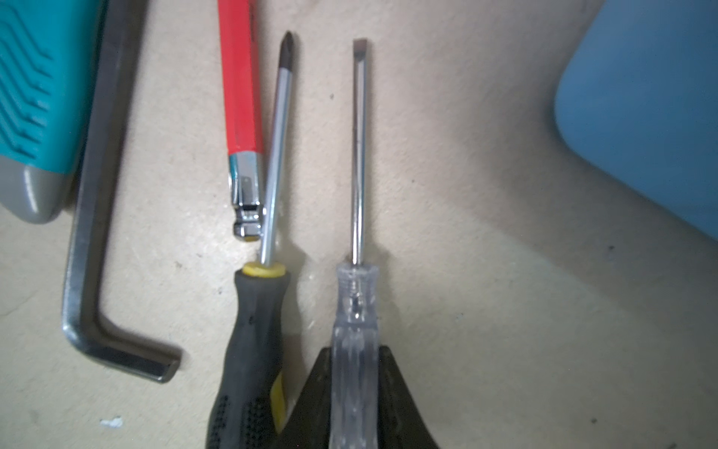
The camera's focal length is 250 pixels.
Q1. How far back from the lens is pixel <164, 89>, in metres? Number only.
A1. 0.092

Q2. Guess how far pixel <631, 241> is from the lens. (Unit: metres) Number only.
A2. 0.088

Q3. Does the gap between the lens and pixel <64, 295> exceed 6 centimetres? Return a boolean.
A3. true

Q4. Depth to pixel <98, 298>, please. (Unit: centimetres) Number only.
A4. 10.0

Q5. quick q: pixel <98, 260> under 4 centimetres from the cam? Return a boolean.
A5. false

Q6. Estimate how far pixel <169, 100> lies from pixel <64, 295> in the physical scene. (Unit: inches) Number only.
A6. 3.1

